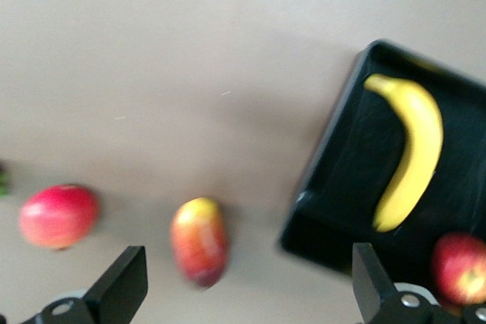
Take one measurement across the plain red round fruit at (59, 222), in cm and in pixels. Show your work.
True size ≈ 7.9 cm
Edges: (59, 185), (59, 249)
Size in pixels = 249 − 185 = 64 px
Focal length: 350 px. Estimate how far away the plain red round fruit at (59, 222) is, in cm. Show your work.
Distance = focal length × true size ÷ size in pixels = 350 × 7.9 ÷ 64 = 43.2 cm
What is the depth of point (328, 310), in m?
0.493
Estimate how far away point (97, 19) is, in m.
0.436
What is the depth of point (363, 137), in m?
0.442
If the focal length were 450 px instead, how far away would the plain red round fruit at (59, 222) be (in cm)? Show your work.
Distance = focal length × true size ÷ size in pixels = 450 × 7.9 ÷ 64 = 55.5 cm
